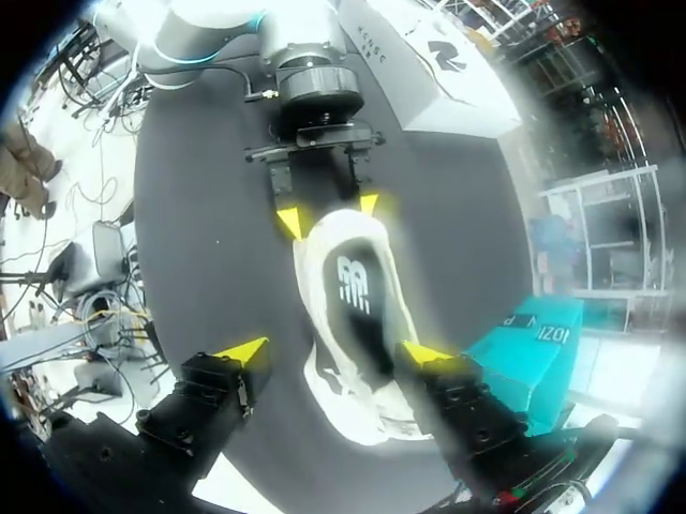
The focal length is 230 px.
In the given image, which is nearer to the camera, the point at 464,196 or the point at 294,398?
the point at 294,398

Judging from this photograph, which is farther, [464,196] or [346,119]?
[464,196]

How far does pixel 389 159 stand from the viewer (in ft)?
0.960

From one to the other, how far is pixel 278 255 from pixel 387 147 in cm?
21.5

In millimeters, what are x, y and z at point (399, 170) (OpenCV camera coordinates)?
(90, -126, 295)

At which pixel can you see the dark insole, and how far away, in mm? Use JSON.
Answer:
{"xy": [354, 287], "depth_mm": 218}

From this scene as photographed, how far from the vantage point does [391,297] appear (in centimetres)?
19.4

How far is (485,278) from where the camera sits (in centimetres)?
33.5

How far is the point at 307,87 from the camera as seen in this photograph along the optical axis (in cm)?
12.7

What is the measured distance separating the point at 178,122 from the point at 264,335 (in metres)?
0.311

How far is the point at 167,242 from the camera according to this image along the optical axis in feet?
0.699

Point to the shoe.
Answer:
(358,369)

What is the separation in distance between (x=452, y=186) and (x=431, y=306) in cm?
19.7

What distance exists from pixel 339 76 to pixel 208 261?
0.224 metres

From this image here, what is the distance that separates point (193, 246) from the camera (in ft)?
0.729

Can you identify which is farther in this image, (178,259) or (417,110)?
(417,110)

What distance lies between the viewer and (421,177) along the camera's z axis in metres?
0.306

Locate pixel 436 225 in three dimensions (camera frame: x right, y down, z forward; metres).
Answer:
(0.149, -0.050, 0.308)

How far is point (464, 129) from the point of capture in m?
0.319
